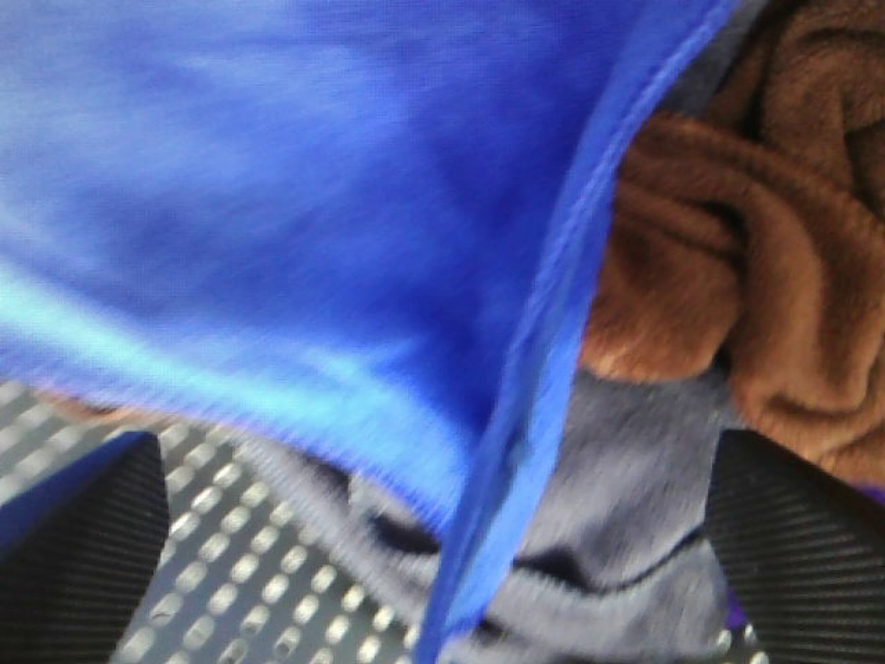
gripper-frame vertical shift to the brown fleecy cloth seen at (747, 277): 26 millimeters up
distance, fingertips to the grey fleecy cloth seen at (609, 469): 57 millimeters
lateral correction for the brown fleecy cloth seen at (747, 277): right
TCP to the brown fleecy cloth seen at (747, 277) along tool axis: 34 millimeters
